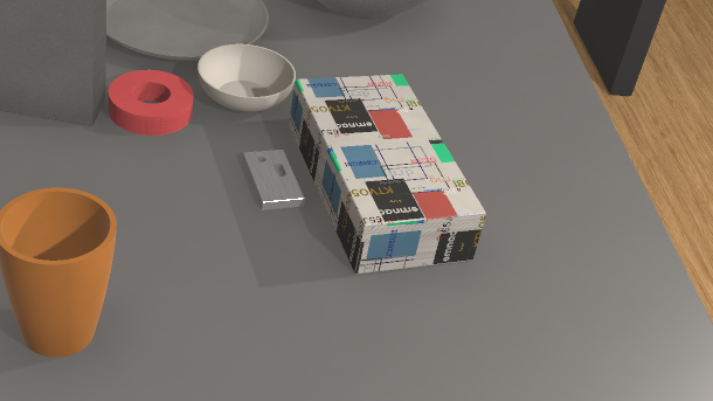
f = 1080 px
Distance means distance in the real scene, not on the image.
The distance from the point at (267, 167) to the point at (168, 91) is 119 mm.
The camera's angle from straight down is 51 deg.
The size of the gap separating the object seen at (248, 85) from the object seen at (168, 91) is 9 mm.
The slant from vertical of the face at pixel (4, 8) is 0 deg.
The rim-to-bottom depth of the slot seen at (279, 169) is 6 mm.
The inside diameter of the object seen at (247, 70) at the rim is 82 mm.
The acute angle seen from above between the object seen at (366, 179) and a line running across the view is 72 deg.
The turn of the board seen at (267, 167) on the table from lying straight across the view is 72 deg.
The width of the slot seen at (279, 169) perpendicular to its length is 7 mm.
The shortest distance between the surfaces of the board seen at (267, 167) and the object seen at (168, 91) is 63 mm.
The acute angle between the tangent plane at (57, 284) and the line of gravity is 5 deg.
